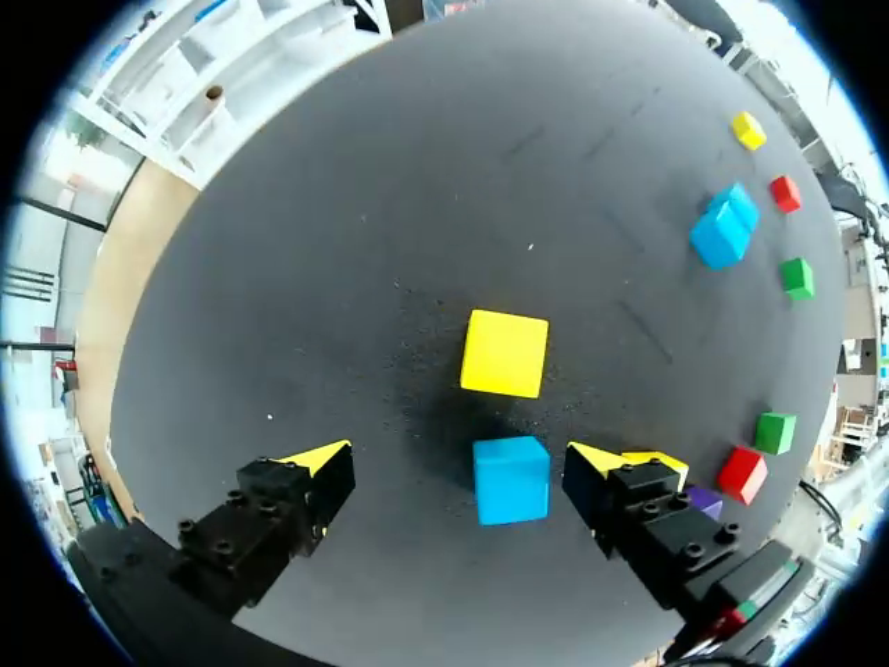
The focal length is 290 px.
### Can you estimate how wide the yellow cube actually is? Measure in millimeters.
31 mm

